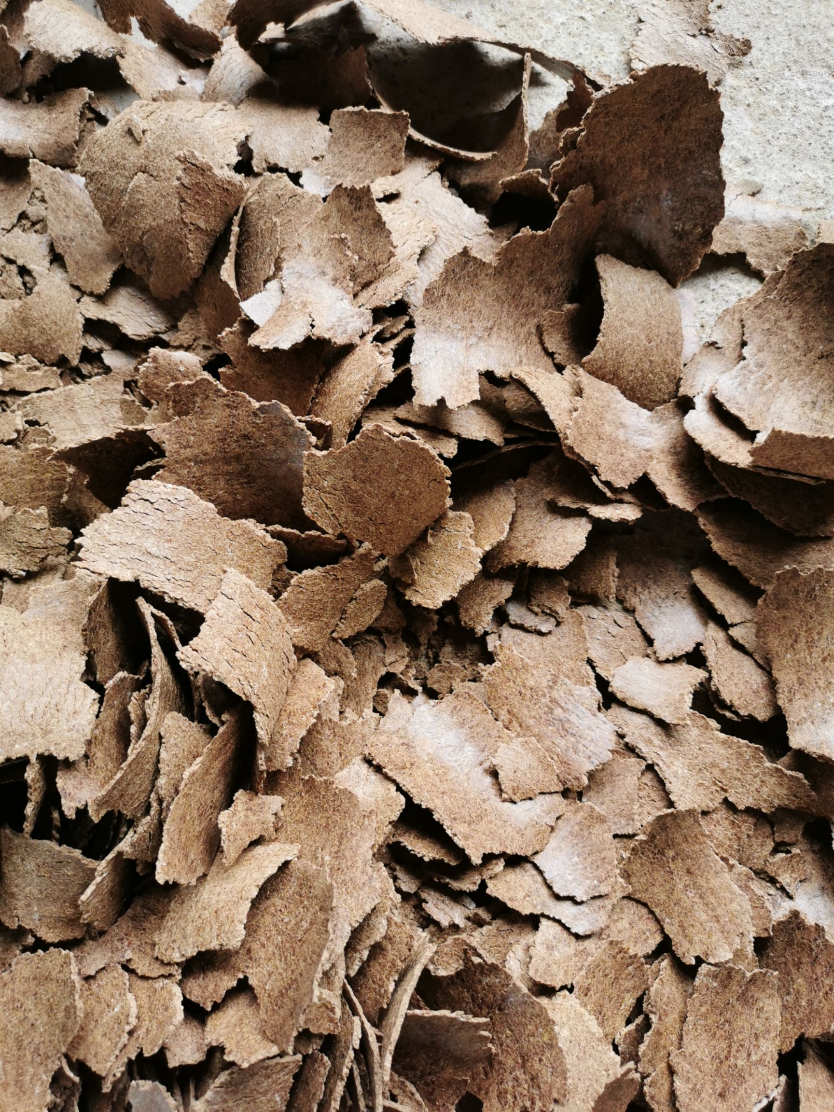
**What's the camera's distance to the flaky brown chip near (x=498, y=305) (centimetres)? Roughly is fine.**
Roughly 31 centimetres from the viewpoint.

